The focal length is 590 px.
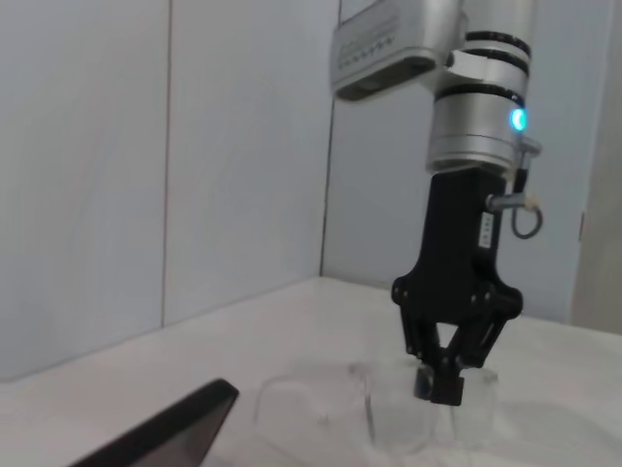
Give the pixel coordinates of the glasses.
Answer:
(321,409)

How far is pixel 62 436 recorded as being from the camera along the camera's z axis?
1.446ft

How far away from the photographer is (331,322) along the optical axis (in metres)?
0.766

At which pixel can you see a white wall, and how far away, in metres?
[146, 175], 0.623 metres

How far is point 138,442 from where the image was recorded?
293mm

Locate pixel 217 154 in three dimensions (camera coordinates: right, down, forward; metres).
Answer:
(-0.107, -0.100, 0.723)

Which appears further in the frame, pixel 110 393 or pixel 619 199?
pixel 619 199

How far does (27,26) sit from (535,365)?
0.603 m

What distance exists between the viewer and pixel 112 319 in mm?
621

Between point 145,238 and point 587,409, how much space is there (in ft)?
1.547

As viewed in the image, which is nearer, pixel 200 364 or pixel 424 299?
pixel 424 299

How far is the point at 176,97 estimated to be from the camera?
645 millimetres

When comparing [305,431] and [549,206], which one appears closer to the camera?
[305,431]

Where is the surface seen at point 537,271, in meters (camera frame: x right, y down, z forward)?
(0.351, 0.054, 0.898)

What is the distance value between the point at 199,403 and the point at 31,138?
0.955 feet

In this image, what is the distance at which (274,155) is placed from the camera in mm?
838

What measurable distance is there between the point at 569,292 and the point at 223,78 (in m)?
0.585

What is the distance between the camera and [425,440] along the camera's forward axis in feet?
1.484

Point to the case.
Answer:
(164, 433)

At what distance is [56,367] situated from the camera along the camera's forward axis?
563 millimetres
